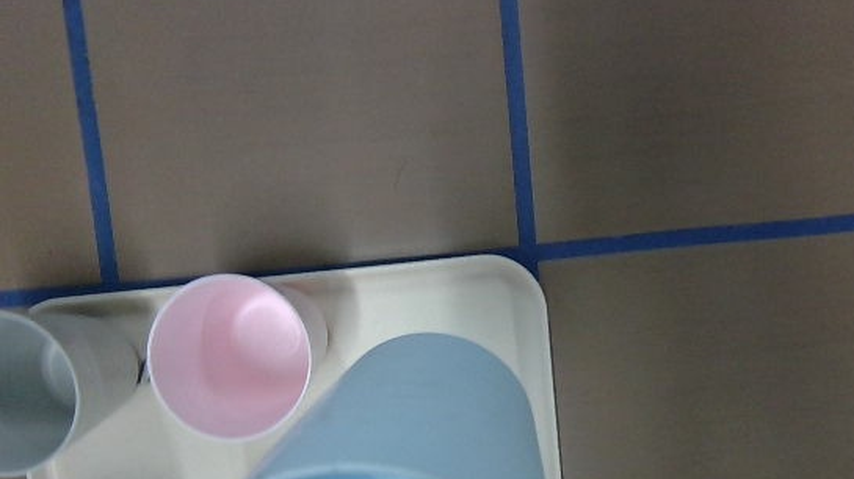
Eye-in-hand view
[INFO] measured depth of the pink cup near (235, 348): 425 mm.
[INFO] the pink cup near (235, 348) aperture needed: 89 mm.
